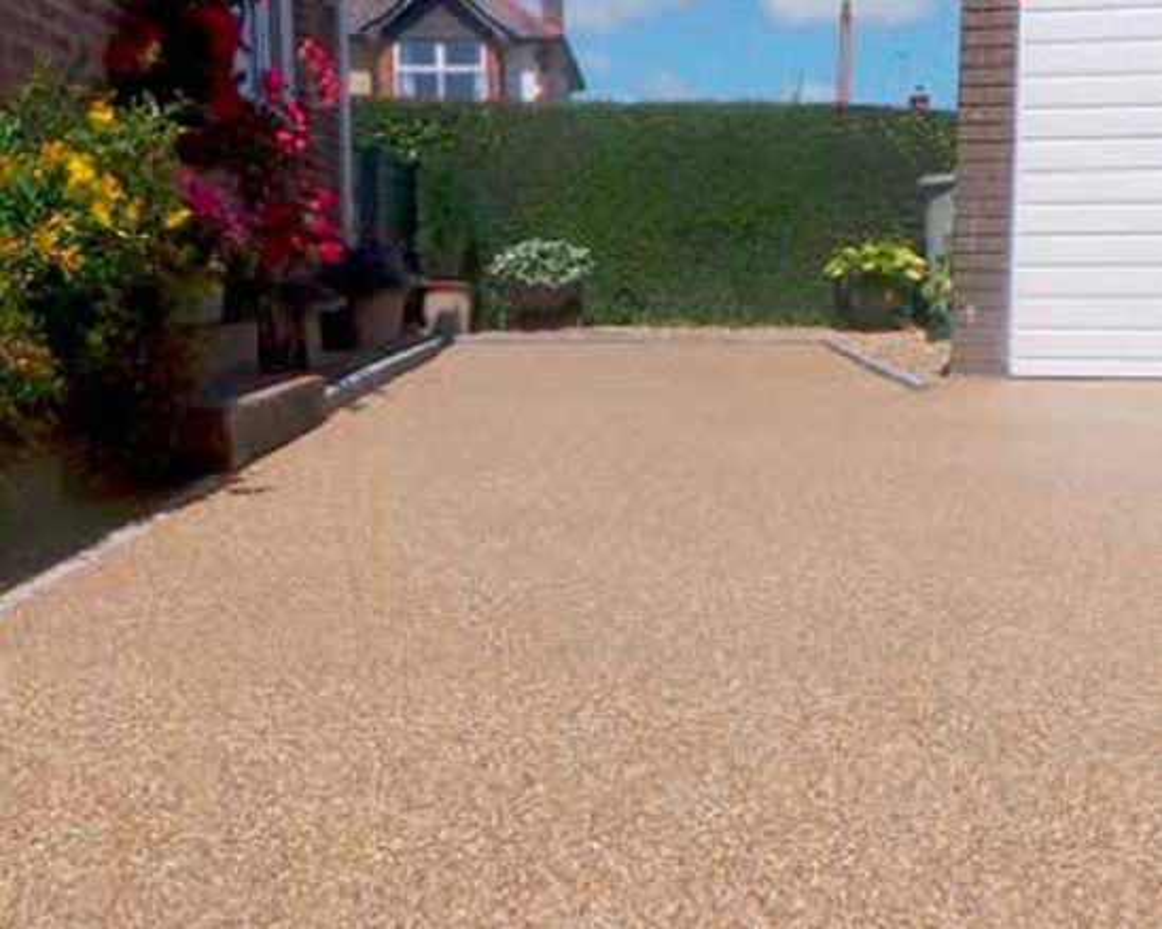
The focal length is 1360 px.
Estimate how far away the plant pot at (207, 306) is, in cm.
767.6
